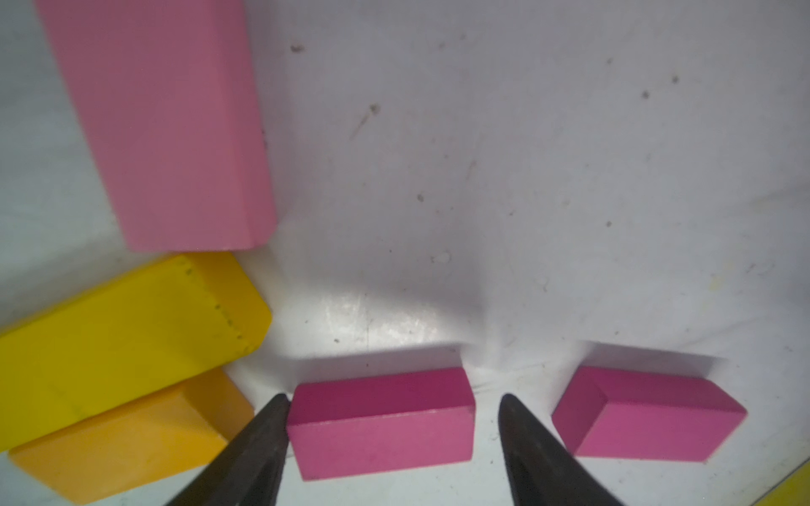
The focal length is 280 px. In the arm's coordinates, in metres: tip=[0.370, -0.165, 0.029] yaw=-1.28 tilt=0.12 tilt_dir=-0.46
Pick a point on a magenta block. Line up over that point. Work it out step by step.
Magenta block: pixel (380, 420)
Going straight down, the gripper lands at: (398, 409)
Offset right in the picture ≈ -0.006 m
Offset up in the picture ≈ 0.003 m
Picture right, in the arm's axes = (cos(yaw), sin(yaw)) = (cos(-1.28), sin(-1.28)) = (0.287, -0.958)
Picture up, in the arm's axes = (-sin(yaw), cos(yaw)) = (0.958, 0.287)
Move = offset right × picture right + offset up × picture up = -0.006 × (0.287, -0.958) + 0.003 × (0.958, 0.287) = (0.001, 0.007) m
New position = tip + move = (0.370, -0.165) + (0.001, 0.007) = (0.371, -0.158) m
Length of the move = √(0.001² + 0.007²) = 0.007 m
Lined up before the move (within 0.02 m)? 0.007 < 0.02, so yes
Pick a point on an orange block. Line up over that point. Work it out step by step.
Orange block: pixel (131, 441)
Going straight down, the gripper lands at: (398, 409)
Offset right in the picture ≈ -0.081 m
Offset up in the picture ≈ 0.000 m
Picture right, in the arm's axes = (cos(yaw), sin(yaw)) = (cos(-1.28), sin(-1.28)) = (0.287, -0.958)
Picture up, in the arm's axes = (-sin(yaw), cos(yaw)) = (0.958, 0.287)
Move = offset right × picture right + offset up × picture up = -0.081 × (0.287, -0.958) + 0.000 × (0.958, 0.287) = (-0.023, 0.078) m
New position = tip + move = (0.370, -0.165) + (-0.023, 0.078) = (0.347, -0.087) m
Length of the move = √((-0.023)² + 0.078²) = 0.081 m
Lined up before the move (within 0.02 m)? 0.081 ≥ 0.02, so no
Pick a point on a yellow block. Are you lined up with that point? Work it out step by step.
Yellow block: pixel (123, 338)
Going straight down, the gripper lands at: (398, 409)
Offset right in the picture ≈ -0.071 m
Offset up in the picture ≈ 0.036 m
Picture right, in the arm's axes = (cos(yaw), sin(yaw)) = (cos(-1.28), sin(-1.28)) = (0.287, -0.958)
Picture up, in the arm's axes = (-sin(yaw), cos(yaw)) = (0.958, 0.287)
Move = offset right × picture right + offset up × picture up = -0.071 × (0.287, -0.958) + 0.036 × (0.958, 0.287) = (0.014, 0.078) m
New position = tip + move = (0.370, -0.165) + (0.014, 0.078) = (0.384, -0.087) m
Length of the move = √(0.014² + 0.078²) = 0.079 m
Lined up (within 0.02 m)? 0.079 ≥ 0.02, so no
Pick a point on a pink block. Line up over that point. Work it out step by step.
Pink block: pixel (167, 123)
Going straight down, the gripper lands at: (398, 409)
Offset right in the picture ≈ -0.044 m
Offset up in the picture ≈ 0.083 m
Picture right, in the arm's axes = (cos(yaw), sin(yaw)) = (cos(-1.28), sin(-1.28)) = (0.287, -0.958)
Picture up, in the arm's axes = (-sin(yaw), cos(yaw)) = (0.958, 0.287)
Move = offset right × picture right + offset up × picture up = -0.044 × (0.287, -0.958) + 0.083 × (0.958, 0.287) = (0.067, 0.066) m
New position = tip + move = (0.370, -0.165) + (0.067, 0.066) = (0.437, -0.099) m
Length of the move = √(0.067² + 0.066²) = 0.094 m
Lined up before the move (within 0.02 m)? 0.094 ≥ 0.02, so no
